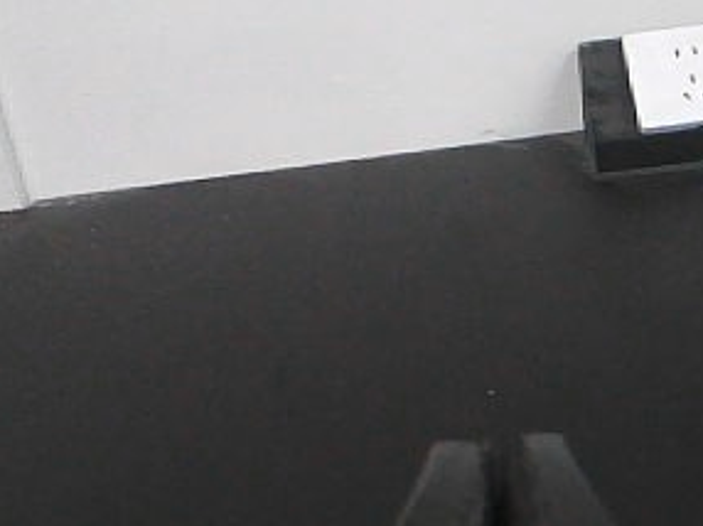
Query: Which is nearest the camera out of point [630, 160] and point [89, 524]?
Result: point [89, 524]
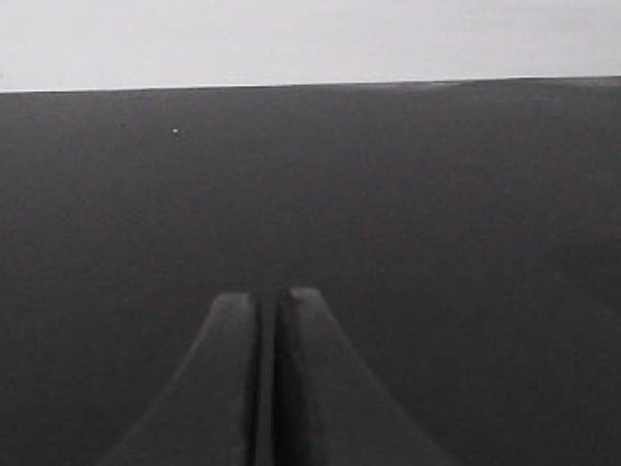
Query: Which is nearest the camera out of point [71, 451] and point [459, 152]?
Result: point [71, 451]
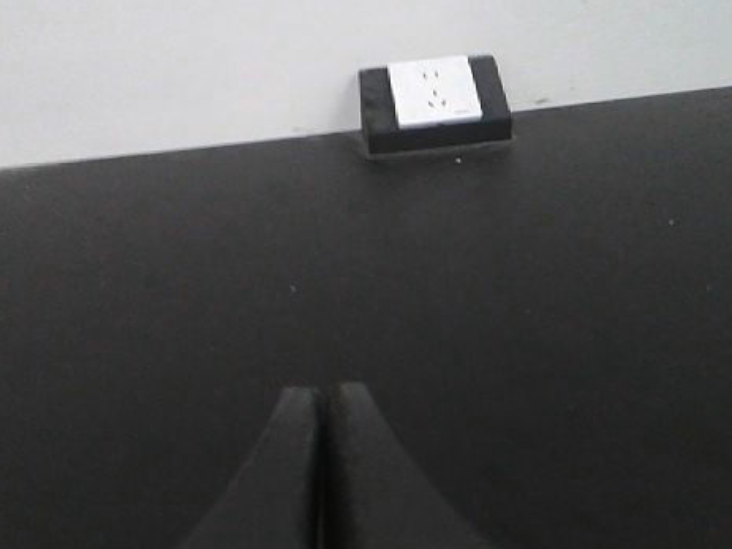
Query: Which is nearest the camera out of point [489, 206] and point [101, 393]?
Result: point [101, 393]
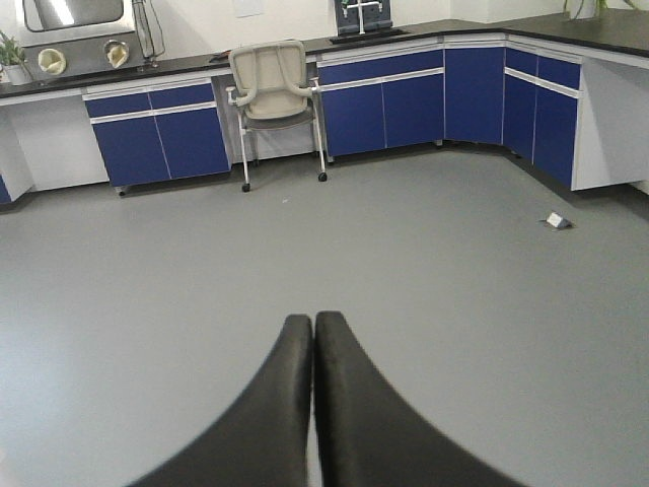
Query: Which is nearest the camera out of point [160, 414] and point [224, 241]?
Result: point [160, 414]
